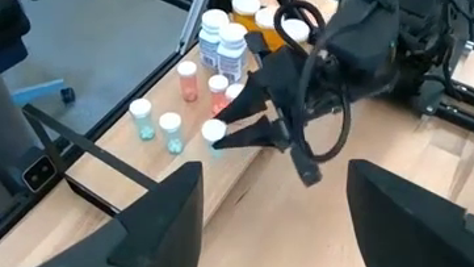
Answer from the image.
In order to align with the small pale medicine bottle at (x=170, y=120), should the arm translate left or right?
Left.
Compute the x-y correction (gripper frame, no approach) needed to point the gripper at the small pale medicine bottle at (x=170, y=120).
Left 10.1 cm, down 14.4 cm.
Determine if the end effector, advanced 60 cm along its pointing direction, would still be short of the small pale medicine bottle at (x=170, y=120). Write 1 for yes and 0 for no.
0
